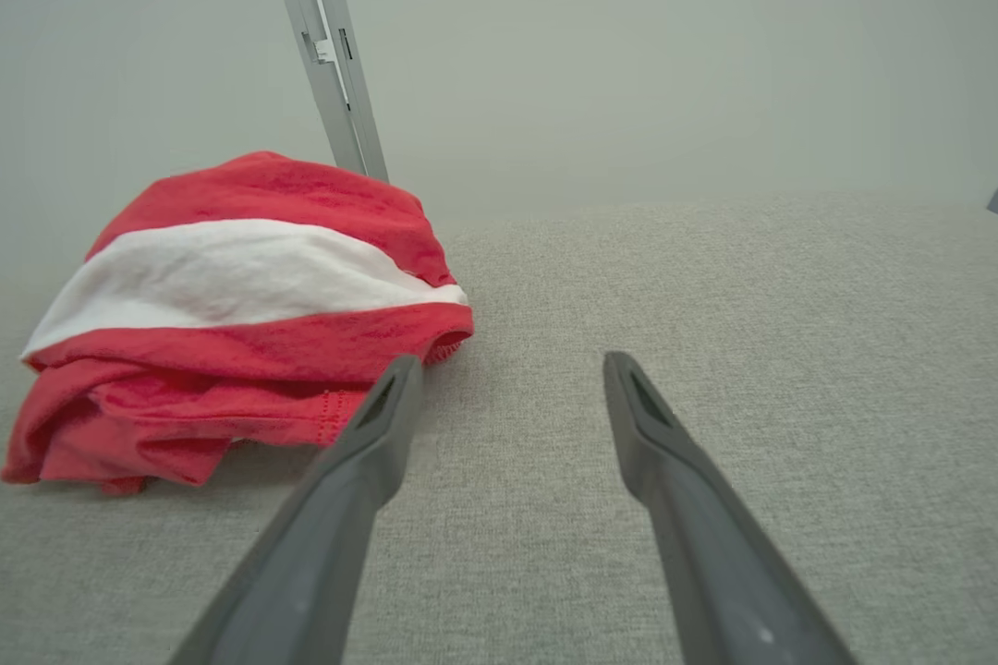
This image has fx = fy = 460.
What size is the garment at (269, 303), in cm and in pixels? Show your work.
Actual size ≈ 16.6 cm
Edge pixels: (38, 376), (442, 250)
Size in the image = √((442 - 38)² + (376 - 250)²) = 423 px
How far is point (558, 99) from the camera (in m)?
0.606
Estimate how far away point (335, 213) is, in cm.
17.7
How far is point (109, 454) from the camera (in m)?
0.163
